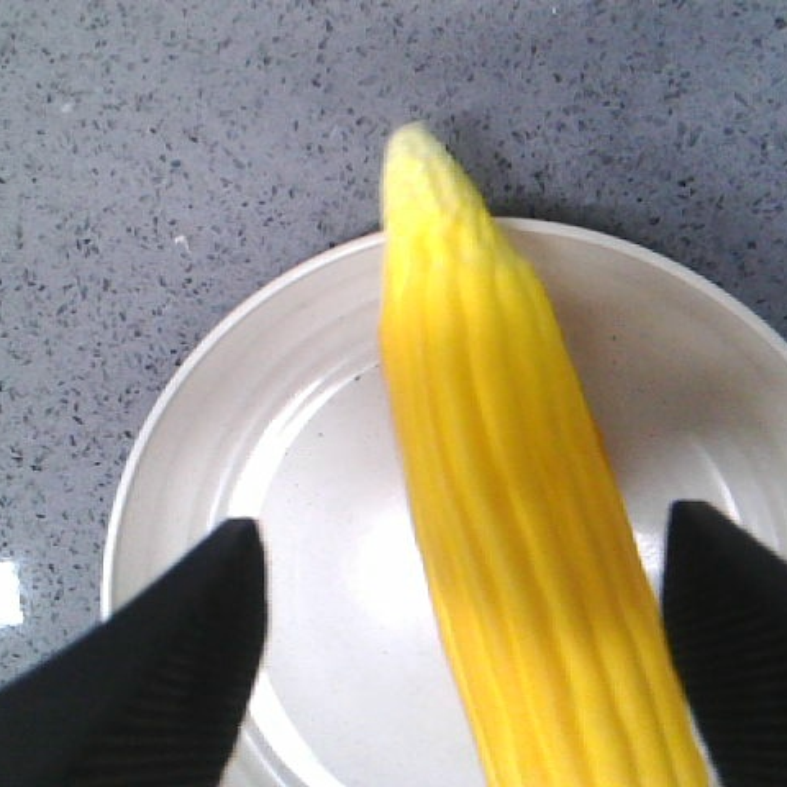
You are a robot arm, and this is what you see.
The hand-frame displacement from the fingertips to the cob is 1.3 centimetres to the right, 1.5 centimetres down and 1.2 centimetres forward.
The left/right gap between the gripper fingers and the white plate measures 5.1 centimetres to the left.
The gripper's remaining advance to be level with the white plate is 9.9 centimetres.
